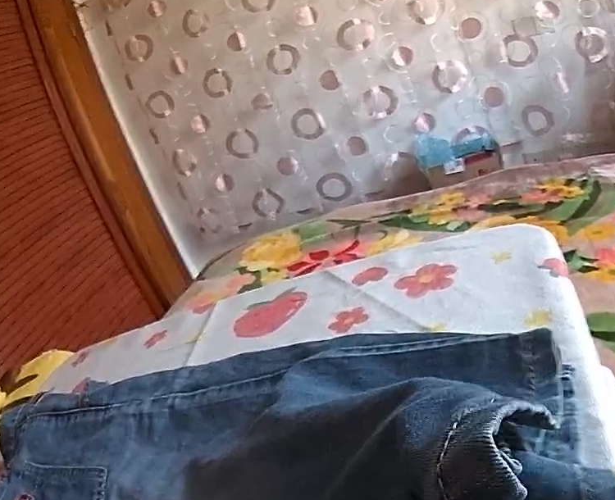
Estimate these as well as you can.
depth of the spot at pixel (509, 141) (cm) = 196
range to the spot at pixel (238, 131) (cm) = 229
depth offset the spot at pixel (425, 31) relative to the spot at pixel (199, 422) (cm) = 160
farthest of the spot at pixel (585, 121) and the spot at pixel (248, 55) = spot at pixel (248, 55)
